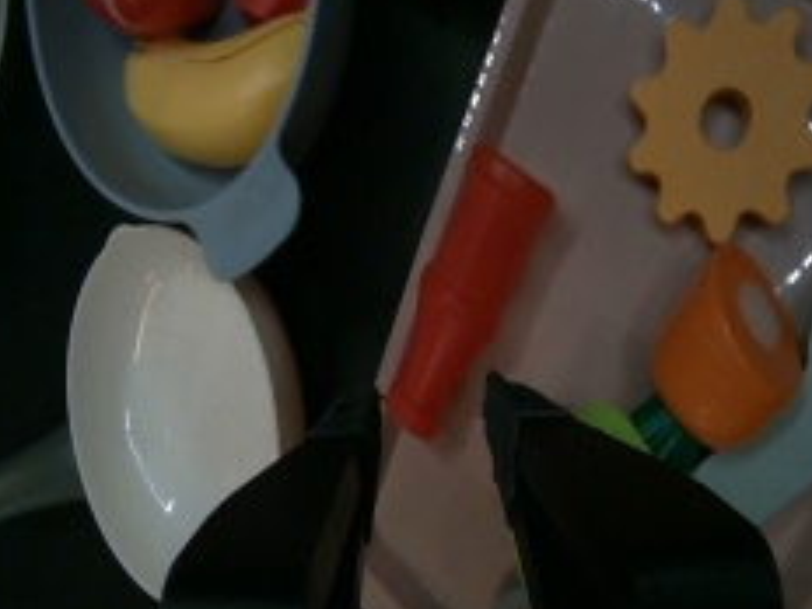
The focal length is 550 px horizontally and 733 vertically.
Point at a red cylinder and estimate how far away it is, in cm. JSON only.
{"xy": [481, 292], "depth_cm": 19.1}
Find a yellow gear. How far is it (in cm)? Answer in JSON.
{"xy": [726, 113], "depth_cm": 18.5}
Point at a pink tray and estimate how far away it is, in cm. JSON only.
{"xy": [600, 1], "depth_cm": 19.5}
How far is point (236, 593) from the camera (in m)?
0.071
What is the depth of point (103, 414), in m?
0.265
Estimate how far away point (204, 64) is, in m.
0.202
